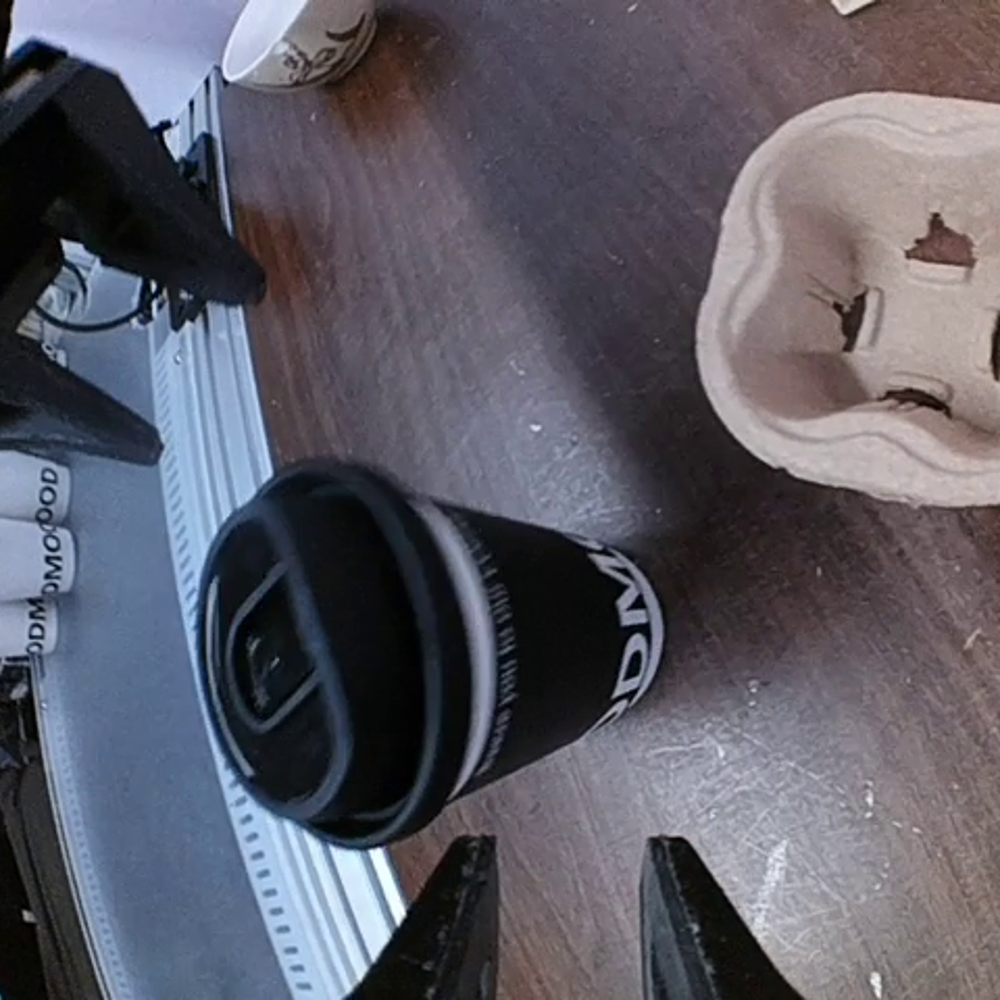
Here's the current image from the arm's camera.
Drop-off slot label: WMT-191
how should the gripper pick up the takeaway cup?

Grip it gently around the body below the lid and keep it upright so it doesn't crush or spill.

What vertical offset, in the gripper frame, lies between the cup at (403, 648) and the gripper's approach axis (cm)?

A correction of 1.0cm up.

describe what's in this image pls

A wrist camera view of a wooden tabletop with a lidded black paper cup, a molded pulp drink carrier and a white patterned cup, with dark gripper fingers at the bottom and another black gripper at the left.

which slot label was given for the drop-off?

The drop-off slot label is WMT-191.

Side offset from my fingertips to the cup at (403, 648) (cm)?

Looks like 3.0cm left.

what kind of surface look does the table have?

Dark brown wood grain with light scuffs

With 8cm more along my pointing direction, would I still be short of the cup at (403, 648)? Write 1 for yes and 0 for no.

0

